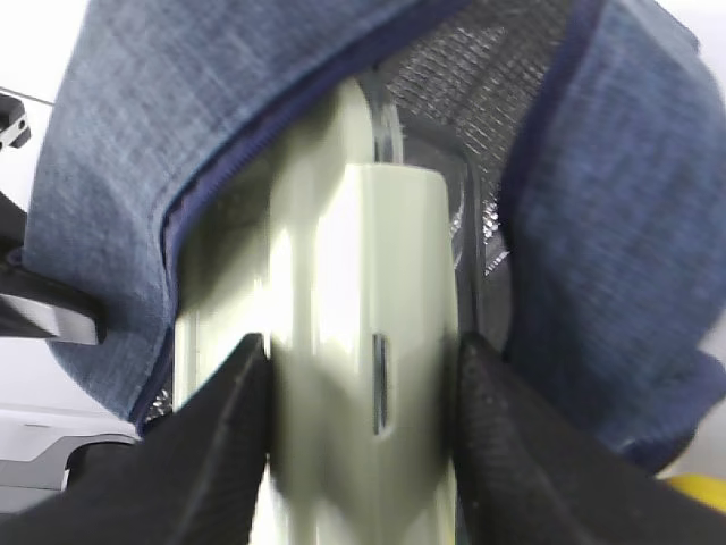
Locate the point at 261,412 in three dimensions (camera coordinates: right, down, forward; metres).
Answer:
(-0.018, 0.028, 0.099)

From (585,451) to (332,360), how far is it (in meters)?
0.04

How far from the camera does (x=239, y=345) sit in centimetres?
10.8

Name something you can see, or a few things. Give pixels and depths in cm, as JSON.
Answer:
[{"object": "box", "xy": [363, 340], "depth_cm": 8.5}]

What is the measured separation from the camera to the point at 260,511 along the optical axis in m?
0.10

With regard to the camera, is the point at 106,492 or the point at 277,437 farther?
the point at 277,437

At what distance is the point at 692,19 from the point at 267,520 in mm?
308

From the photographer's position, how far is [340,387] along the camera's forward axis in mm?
87

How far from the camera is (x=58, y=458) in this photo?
0.48 meters

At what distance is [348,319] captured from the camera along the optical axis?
0.09m

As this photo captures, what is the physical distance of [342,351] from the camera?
0.285 ft

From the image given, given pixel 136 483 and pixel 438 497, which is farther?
pixel 438 497

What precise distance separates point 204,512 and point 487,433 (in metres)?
0.04

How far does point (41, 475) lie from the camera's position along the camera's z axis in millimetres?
460

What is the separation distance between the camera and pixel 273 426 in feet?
0.34

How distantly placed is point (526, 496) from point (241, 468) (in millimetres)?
43

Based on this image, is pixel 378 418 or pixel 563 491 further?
pixel 378 418

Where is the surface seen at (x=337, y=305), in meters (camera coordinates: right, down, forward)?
(-0.004, 0.008, 0.087)
